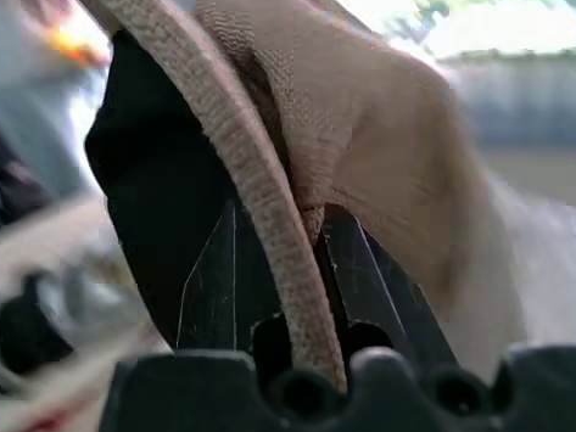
front-most of the spot at pixel (x=244, y=306), the spot at pixel (x=22, y=301):
spot at pixel (x=244, y=306)
distance camera to the spot at pixel (x=296, y=37) (mm):
99
measured depth of the spot at pixel (x=326, y=135) (mm):
94
